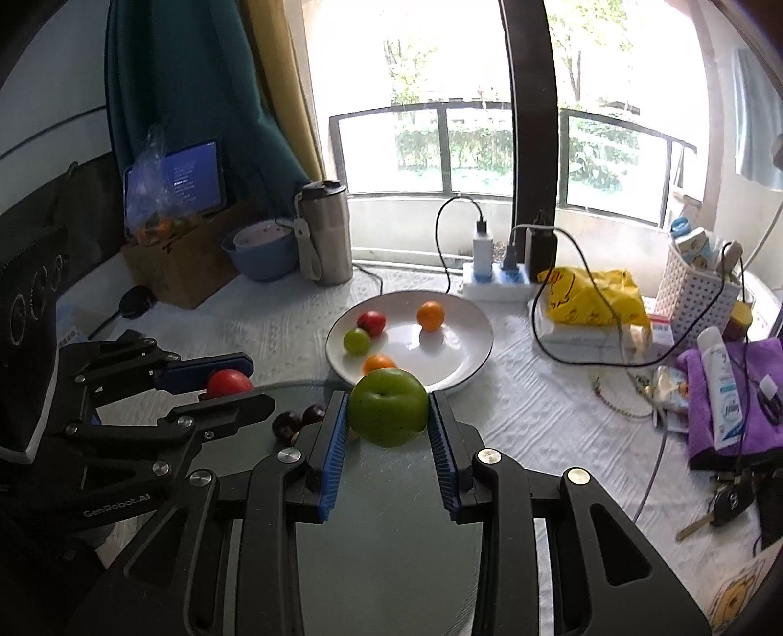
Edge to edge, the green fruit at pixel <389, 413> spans 3.0 cm.
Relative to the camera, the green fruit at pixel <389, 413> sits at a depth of 10.6 cm.
